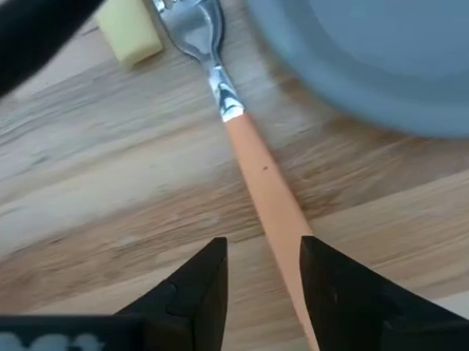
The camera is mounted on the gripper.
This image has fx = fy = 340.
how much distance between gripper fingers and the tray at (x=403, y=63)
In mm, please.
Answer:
Something like 84 mm.
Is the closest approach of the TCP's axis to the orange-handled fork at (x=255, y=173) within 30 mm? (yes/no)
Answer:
Yes.
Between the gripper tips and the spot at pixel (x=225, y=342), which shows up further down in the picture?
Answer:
The spot at pixel (x=225, y=342) is further down in the picture.
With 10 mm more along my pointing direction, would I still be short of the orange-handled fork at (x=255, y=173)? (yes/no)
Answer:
Yes.
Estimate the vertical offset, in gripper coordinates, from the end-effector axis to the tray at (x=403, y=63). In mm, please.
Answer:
It's 57 mm up.
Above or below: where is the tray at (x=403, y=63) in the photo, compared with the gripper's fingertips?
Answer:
In the photo, the tray at (x=403, y=63) is above the gripper's fingertips.
